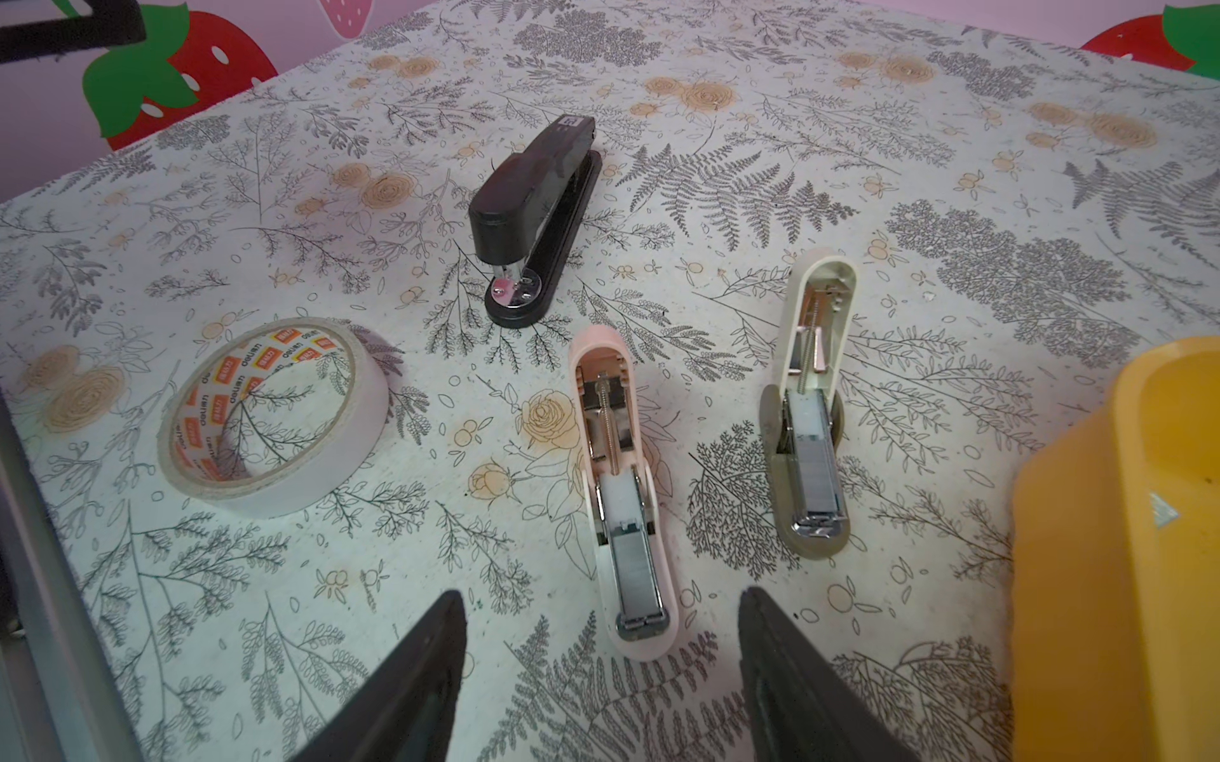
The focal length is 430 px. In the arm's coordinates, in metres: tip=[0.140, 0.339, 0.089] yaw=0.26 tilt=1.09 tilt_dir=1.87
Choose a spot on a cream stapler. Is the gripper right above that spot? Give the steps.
Cream stapler: pixel (809, 408)
Where the gripper would land: (612, 645)
Error right in the picture ~ 0.086 m
Error up in the picture ~ 0.079 m
Picture right, in the arm's axes = (cos(yaw), sin(yaw)) = (cos(0.26), sin(0.26)) = (0.966, 0.257)
Picture up, in the arm's axes = (-sin(yaw), cos(yaw)) = (-0.257, 0.966)
Move = error right * picture right + error up * picture up = 0.086 * (0.966, 0.257) + 0.079 * (-0.257, 0.966) = (0.063, 0.098) m
Goal = tip + move = (0.140, 0.339) + (0.063, 0.098) = (0.203, 0.437) m
Distance to move = sqrt(0.063**2 + 0.098**2) = 0.117 m
Lined up (within 0.02 m)? 0.117 >= 0.02, so no
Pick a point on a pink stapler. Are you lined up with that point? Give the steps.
Pink stapler: pixel (628, 487)
Where the gripper would land: (612, 645)
Error right in the picture ~ 0.008 m
Error up in the picture ~ 0.049 m
Picture right, in the arm's axes = (cos(yaw), sin(yaw)) = (cos(0.26), sin(0.26)) = (0.966, 0.257)
Picture up, in the arm's axes = (-sin(yaw), cos(yaw)) = (-0.257, 0.966)
Move = error right * picture right + error up * picture up = 0.008 * (0.966, 0.257) + 0.049 * (-0.257, 0.966) = (-0.005, 0.049) m
Goal = tip + move = (0.140, 0.339) + (-0.005, 0.049) = (0.135, 0.388) m
Distance to move = sqrt((-0.005)**2 + 0.049**2) = 0.049 m
Lined up (within 0.02 m)? 0.049 >= 0.02, so no
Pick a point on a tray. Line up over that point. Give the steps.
Tray: pixel (1088, 462)
Where the gripper would land: (612, 645)
Error right in the picture ~ 0.153 m
Error up in the picture ~ 0.041 m
Picture right, in the arm's axes = (cos(yaw), sin(yaw)) = (cos(0.26), sin(0.26)) = (0.966, 0.257)
Picture up, in the arm's axes = (-sin(yaw), cos(yaw)) = (-0.257, 0.966)
Move = error right * picture right + error up * picture up = 0.153 * (0.966, 0.257) + 0.041 * (-0.257, 0.966) = (0.137, 0.079) m
Goal = tip + move = (0.140, 0.339) + (0.137, 0.079) = (0.277, 0.418) m
Distance to move = sqrt(0.137**2 + 0.079**2) = 0.158 m
Already lined up (within 0.02 m)? 0.158 >= 0.02, so no
